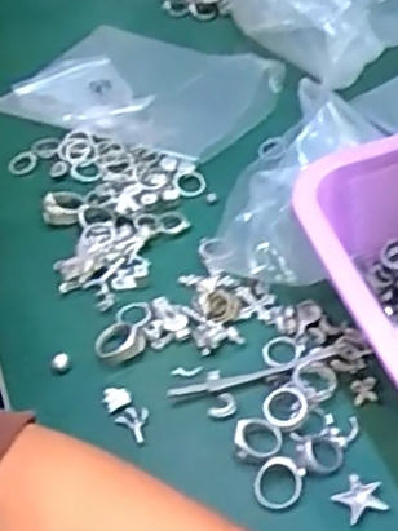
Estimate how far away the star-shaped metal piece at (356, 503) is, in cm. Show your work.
Endpoints: (335, 503), (380, 482)
Physical span ~ 2.5 cm
Apparent span = sqrt((380 - 335)**2 + (503 - 482)**2) = 50 px
Focal length ~ 800 px
Depth = focal length * physical span / apparent span = 800 * 2.5 / 50 = 40.0 cm
